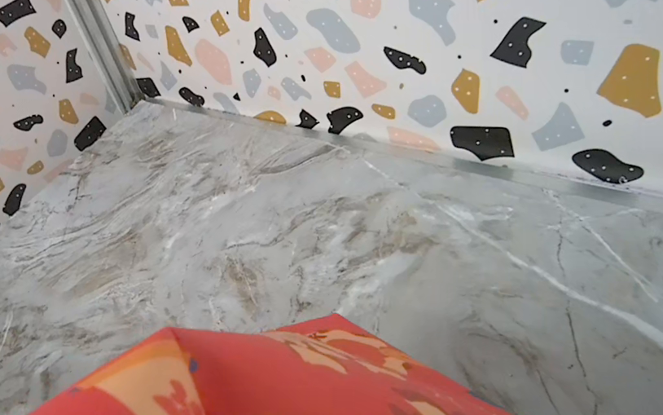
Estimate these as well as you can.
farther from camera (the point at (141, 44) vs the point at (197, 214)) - The point at (141, 44).
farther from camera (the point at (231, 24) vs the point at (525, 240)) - The point at (231, 24).
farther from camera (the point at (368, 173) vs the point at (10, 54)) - The point at (10, 54).
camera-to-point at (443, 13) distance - 20 in.
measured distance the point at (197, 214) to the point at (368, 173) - 7 in.
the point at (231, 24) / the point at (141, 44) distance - 7 in.
